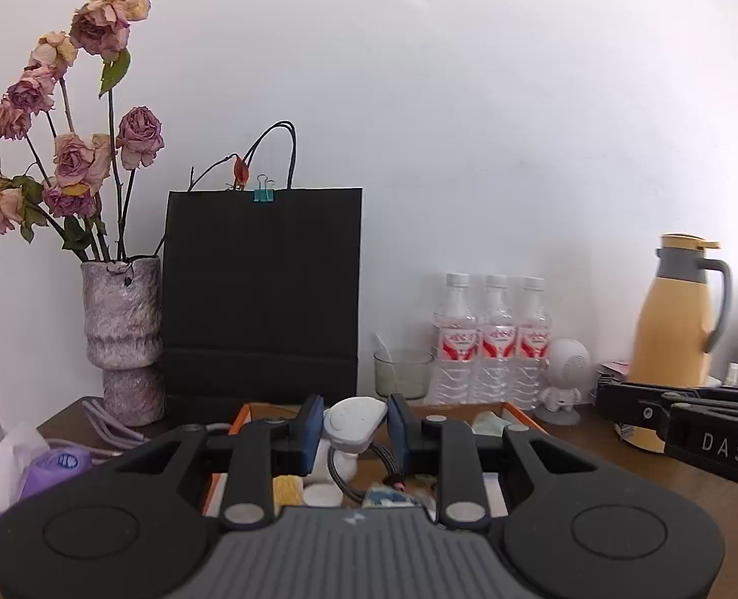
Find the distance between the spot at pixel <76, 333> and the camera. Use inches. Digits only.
20.5
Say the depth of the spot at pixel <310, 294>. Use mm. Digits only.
437
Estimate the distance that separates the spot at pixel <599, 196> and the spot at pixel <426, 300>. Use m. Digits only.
0.374
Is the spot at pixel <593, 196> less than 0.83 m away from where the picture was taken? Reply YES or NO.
YES
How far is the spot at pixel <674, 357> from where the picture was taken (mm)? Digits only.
392
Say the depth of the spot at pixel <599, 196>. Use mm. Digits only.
565
